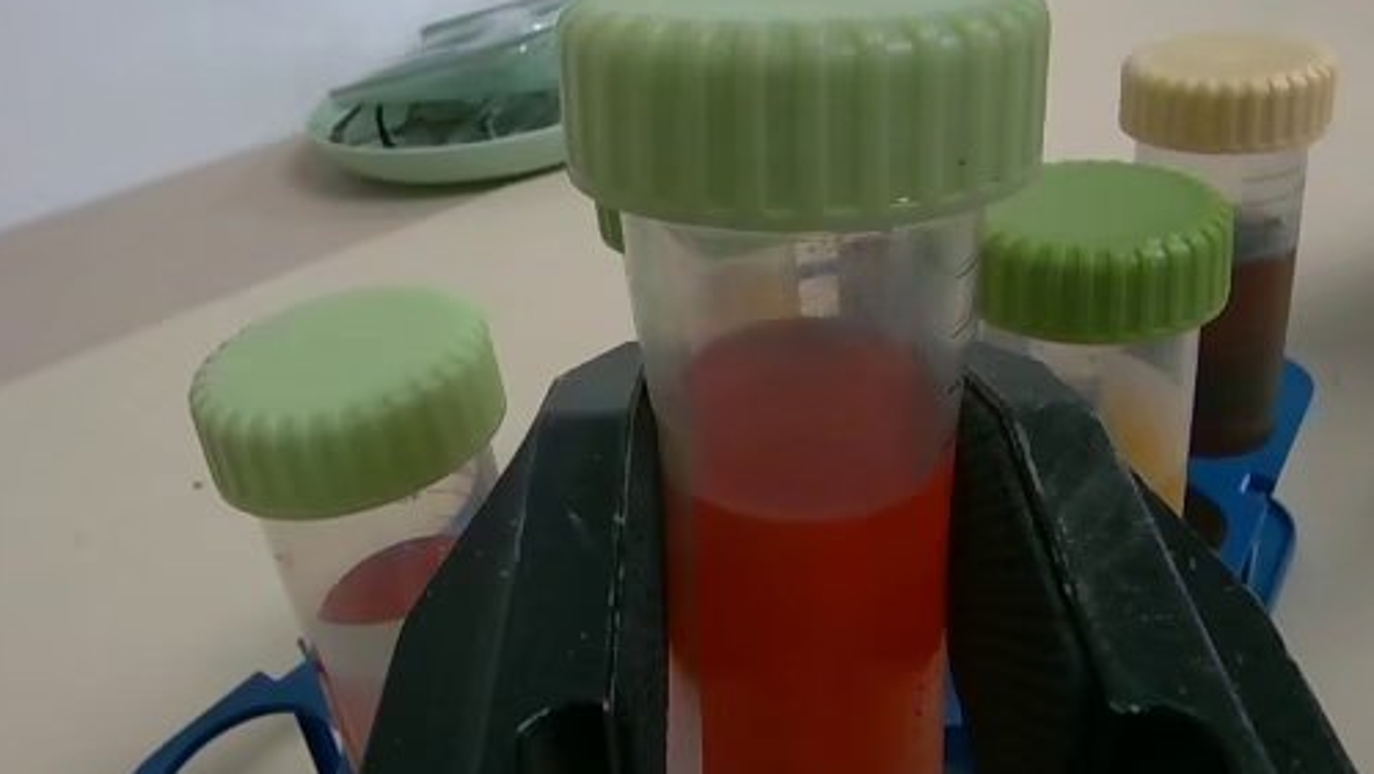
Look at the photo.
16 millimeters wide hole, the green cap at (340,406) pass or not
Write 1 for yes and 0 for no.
0
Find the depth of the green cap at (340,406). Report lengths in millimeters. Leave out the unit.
117
